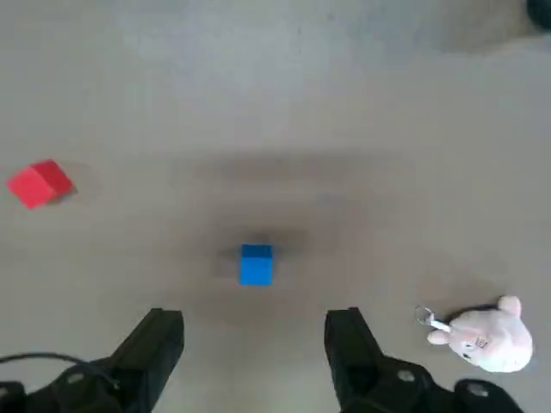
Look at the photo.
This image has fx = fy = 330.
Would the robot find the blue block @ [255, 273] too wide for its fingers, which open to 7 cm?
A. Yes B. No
B
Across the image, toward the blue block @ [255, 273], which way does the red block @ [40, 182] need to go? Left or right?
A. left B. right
B
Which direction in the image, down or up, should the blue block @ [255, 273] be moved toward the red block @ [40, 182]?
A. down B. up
B
